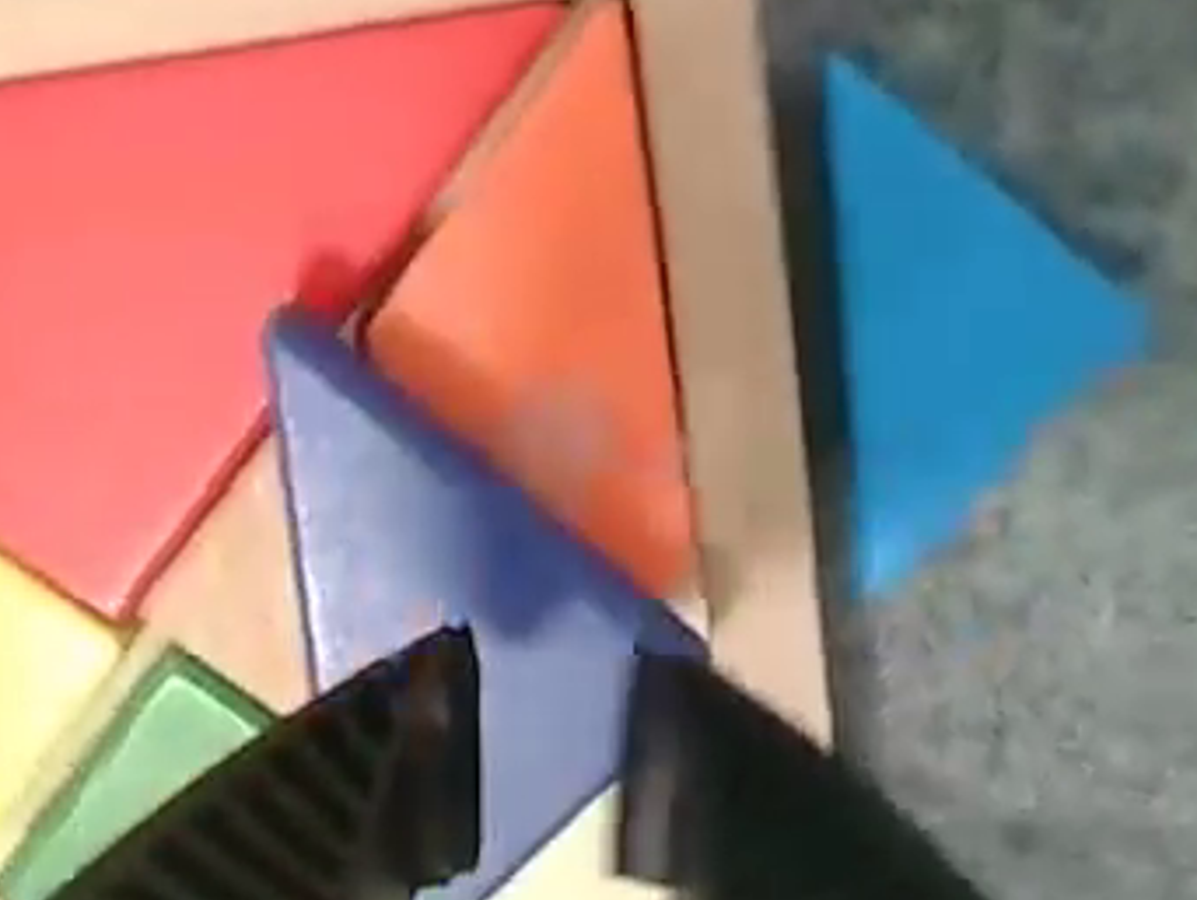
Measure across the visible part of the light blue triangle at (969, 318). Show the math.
Actual size: about 2.5 cm
Edge pixels: (837, 326), (1144, 309)
Apparent size = sqrt((1144 - 837)^2 + (326 - 309)^2) = 307 px
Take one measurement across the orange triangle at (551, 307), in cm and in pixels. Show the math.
Actual size: about 2.6 cm
Edge pixels: (361, 331), (663, 293)
Apparent size = sqrt((663 - 361)^2 + (331 - 293)^2) = 304 px
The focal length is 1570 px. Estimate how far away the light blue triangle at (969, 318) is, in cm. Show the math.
Distance from the camera = focal length * actual size / apparent size = 1570 * 2.5 / 307 = 12.8 cm
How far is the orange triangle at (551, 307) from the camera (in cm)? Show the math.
Distance from the camera = focal length * actual size / apparent size = 1570 * 2.6 / 304 = 13.4 cm
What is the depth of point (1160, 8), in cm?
12.9
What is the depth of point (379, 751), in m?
0.11
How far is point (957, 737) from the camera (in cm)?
15.2
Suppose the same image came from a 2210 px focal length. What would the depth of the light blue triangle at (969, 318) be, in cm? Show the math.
Distance from the camera = focal length * actual size / apparent size = 2210 * 2.5 / 307 = 18.0 cm
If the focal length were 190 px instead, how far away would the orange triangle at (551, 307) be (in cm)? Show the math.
Distance from the camera = focal length * actual size / apparent size = 190 * 2.6 / 304 = 1.6 cm
